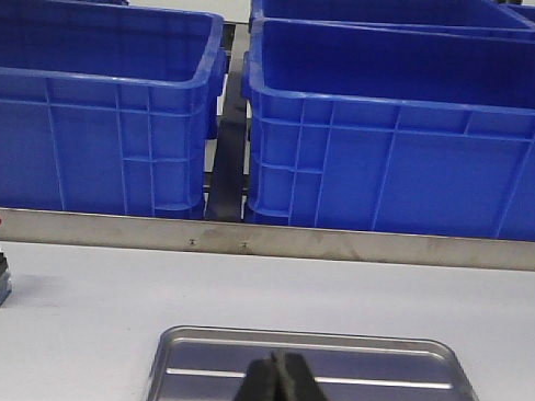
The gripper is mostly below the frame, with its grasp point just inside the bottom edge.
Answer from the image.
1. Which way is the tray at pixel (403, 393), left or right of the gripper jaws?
right
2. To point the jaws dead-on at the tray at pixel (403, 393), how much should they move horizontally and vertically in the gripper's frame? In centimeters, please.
right by 9.7; down by 17.2
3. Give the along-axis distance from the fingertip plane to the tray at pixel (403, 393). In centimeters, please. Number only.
24.5
